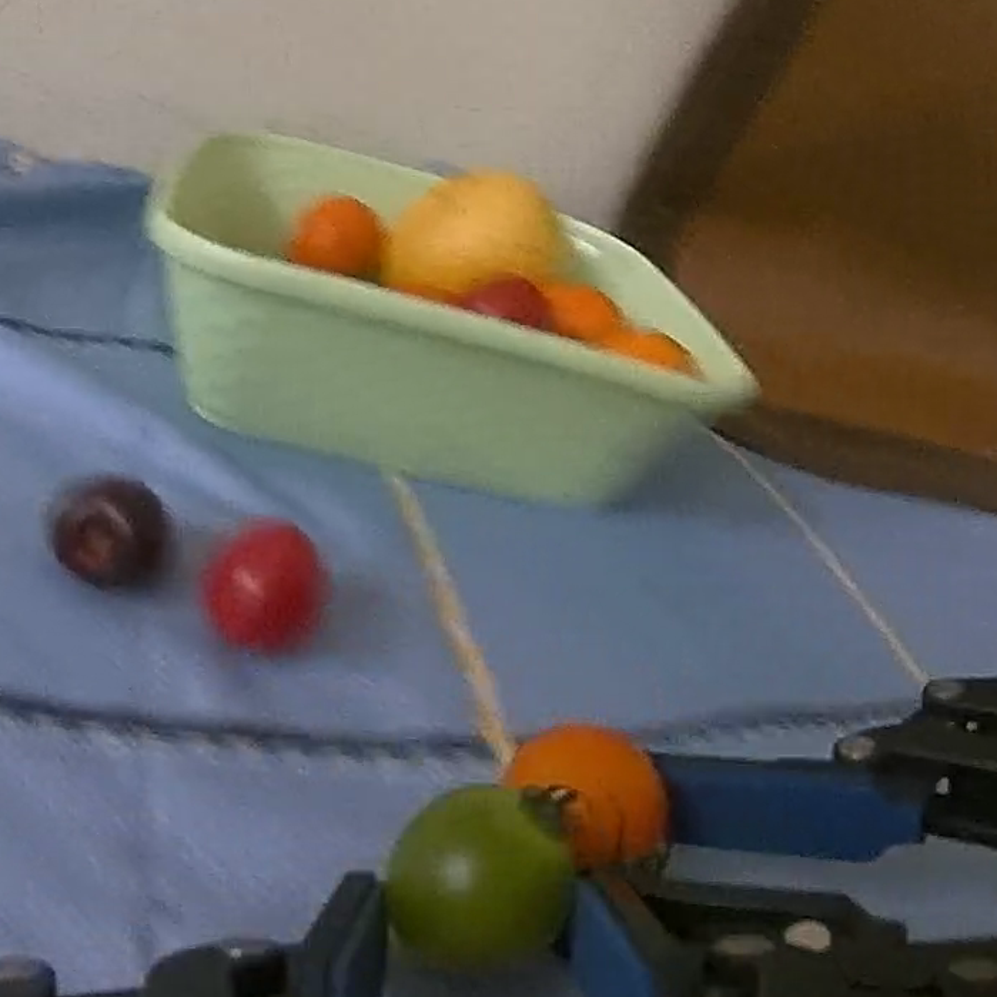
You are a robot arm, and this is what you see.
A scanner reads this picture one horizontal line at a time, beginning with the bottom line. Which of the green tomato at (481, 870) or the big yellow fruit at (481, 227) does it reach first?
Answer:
the green tomato
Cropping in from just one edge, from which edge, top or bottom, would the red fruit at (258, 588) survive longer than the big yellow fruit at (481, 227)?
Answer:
top
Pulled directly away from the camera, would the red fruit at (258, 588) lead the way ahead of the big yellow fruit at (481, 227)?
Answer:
no
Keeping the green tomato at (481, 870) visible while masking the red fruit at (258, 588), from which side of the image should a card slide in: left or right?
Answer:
left
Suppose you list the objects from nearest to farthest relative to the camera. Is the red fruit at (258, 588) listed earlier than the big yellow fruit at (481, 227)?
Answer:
yes
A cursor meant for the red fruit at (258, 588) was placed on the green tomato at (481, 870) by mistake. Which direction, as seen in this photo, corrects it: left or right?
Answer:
left
